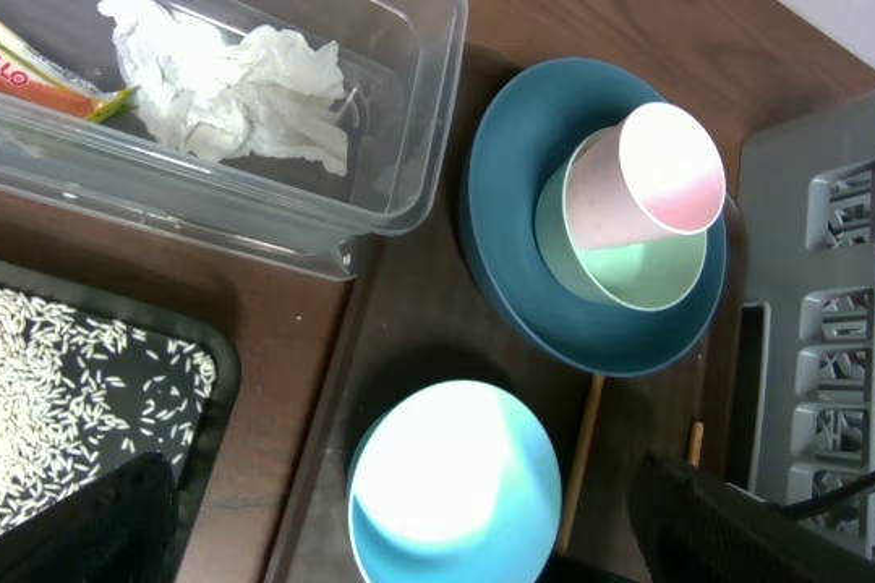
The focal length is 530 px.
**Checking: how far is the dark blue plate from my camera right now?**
354 millimetres

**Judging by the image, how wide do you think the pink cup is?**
88 millimetres

